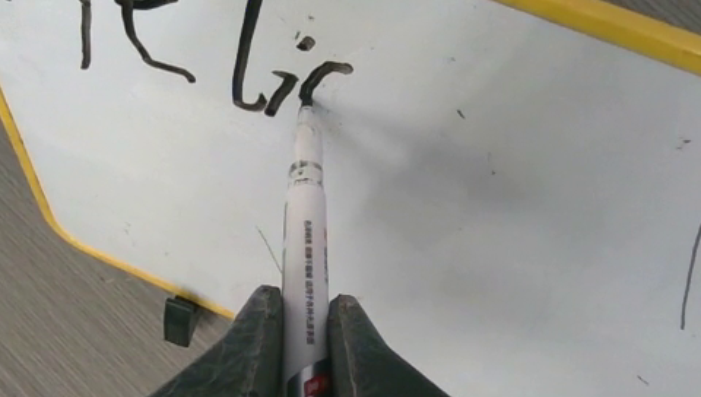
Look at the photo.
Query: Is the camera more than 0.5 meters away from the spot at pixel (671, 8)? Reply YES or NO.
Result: NO.
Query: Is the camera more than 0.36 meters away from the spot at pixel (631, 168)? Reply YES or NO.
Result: NO.
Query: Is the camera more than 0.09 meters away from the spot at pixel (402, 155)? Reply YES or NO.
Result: YES.
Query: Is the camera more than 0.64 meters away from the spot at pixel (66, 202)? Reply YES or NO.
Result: NO.
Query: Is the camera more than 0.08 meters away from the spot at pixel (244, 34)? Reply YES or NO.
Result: YES.
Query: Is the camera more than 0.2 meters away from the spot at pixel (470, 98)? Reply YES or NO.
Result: NO.
